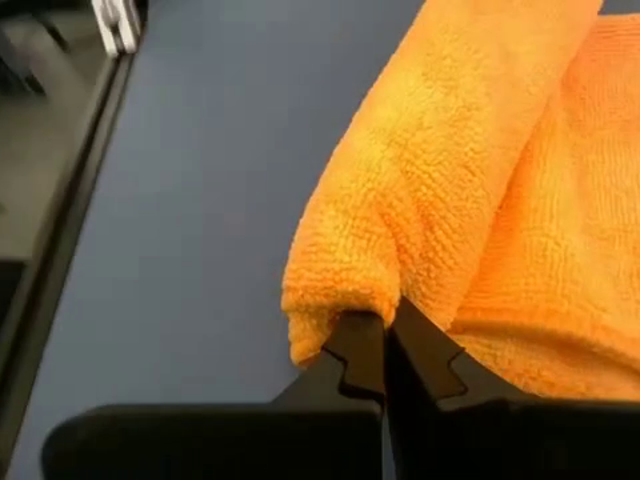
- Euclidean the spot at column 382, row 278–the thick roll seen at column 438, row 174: 1.6in.
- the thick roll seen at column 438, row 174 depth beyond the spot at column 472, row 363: 2.0in.
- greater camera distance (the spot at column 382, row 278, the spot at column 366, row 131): The spot at column 366, row 131.
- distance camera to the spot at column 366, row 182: 4.3in.
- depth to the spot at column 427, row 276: 4.5in.
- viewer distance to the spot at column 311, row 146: 7.9in.
